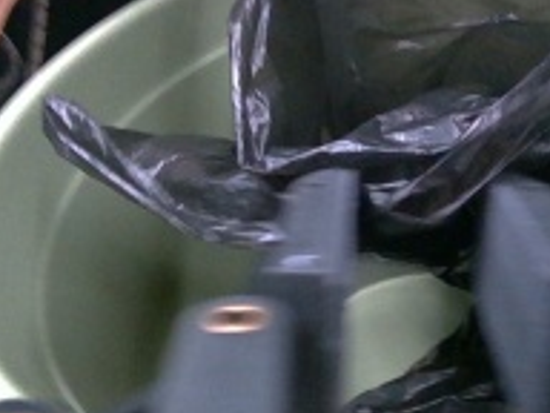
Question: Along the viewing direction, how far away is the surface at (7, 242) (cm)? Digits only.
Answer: 18.0

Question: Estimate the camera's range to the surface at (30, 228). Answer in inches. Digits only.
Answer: 7.6

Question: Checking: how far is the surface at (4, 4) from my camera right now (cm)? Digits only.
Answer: 28.3

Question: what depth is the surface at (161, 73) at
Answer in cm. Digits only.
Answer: 24.4

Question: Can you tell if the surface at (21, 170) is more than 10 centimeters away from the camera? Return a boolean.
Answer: True

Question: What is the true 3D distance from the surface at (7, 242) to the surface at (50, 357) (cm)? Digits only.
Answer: 3.4

